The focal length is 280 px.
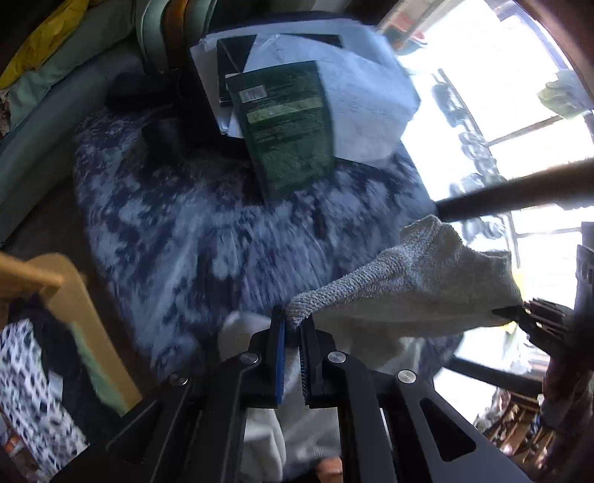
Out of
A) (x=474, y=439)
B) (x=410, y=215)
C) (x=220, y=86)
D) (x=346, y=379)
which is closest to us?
(x=474, y=439)

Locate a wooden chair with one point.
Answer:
(74, 297)

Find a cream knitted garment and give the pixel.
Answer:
(416, 290)

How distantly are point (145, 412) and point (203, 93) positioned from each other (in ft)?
1.173

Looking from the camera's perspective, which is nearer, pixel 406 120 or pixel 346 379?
pixel 346 379

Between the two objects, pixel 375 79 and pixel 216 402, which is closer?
pixel 216 402

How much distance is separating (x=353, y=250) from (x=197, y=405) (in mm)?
344

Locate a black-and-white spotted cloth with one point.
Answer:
(26, 390)

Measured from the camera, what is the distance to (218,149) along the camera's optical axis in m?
0.350

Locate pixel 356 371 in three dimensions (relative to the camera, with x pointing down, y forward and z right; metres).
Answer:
(0.034, 0.071, 0.016)

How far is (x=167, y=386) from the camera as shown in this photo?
0.062 m

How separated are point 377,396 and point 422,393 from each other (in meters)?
0.013

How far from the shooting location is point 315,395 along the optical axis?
0.068m

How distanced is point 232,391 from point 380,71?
0.445m

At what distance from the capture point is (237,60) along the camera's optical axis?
29.6cm

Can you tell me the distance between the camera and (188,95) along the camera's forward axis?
1.045 feet

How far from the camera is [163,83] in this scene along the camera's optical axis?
324 mm

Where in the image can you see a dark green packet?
(286, 130)

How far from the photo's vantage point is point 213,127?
1.038ft

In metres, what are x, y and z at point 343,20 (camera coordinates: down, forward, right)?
(-0.384, 0.328, 0.071)

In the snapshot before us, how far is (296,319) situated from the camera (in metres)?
0.107
